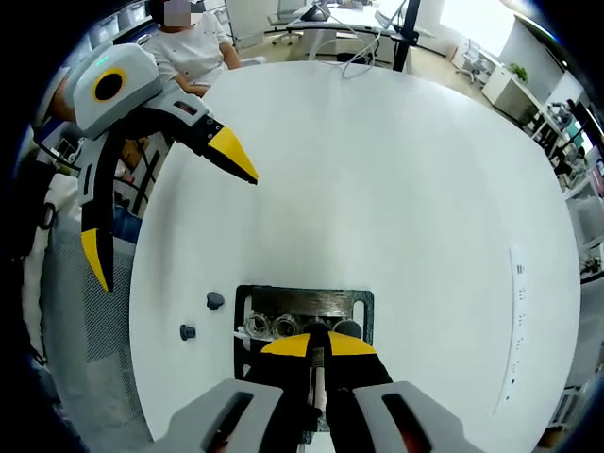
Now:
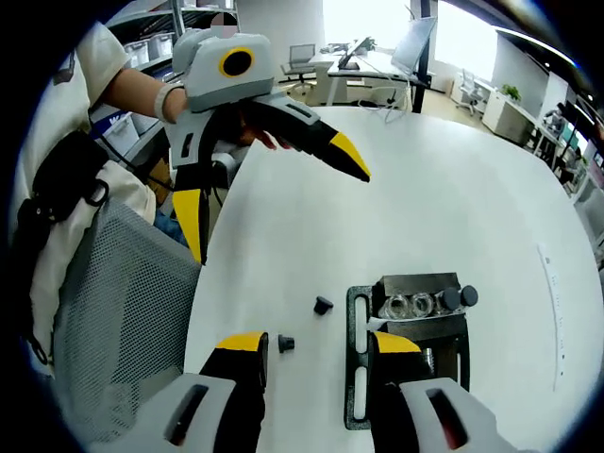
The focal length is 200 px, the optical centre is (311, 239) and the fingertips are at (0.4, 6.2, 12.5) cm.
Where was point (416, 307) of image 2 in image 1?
[278, 331]
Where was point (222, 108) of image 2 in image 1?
[115, 126]
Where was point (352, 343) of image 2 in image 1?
[240, 342]
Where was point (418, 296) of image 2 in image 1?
[283, 320]
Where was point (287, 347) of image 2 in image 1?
[187, 336]
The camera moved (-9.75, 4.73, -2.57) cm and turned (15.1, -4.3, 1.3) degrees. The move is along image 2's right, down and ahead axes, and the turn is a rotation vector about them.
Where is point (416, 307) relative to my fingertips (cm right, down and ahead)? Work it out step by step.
In image 1: (278, 331)
Lens distortion: too large to triangulate
Depth by eye ≈ 13.7 cm
Right of the camera ≈ 8.3 cm
Down from the camera ≈ 5.4 cm
Offset = (right, down, depth) − fingertips = (8.3, 5.4, 13.7) − (0.4, 6.2, 12.5) = (7.9, -0.8, 1.2) cm
Would closing now pinch that exact spot? no
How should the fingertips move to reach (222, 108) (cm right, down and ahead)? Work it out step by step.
In image 1: (115, 126)
Lens distortion: too large to triangulate
Depth by eye ≈ 13.4 cm
Right of the camera ≈ -7.8 cm
Down from the camera ≈ -11.5 cm
Offset = (right, down, depth) − fingertips = (-7.8, -11.5, 13.4) − (0.4, 6.2, 12.5) = (-8.2, -17.7, 0.9) cm
Would closing now pinch that exact spot? no
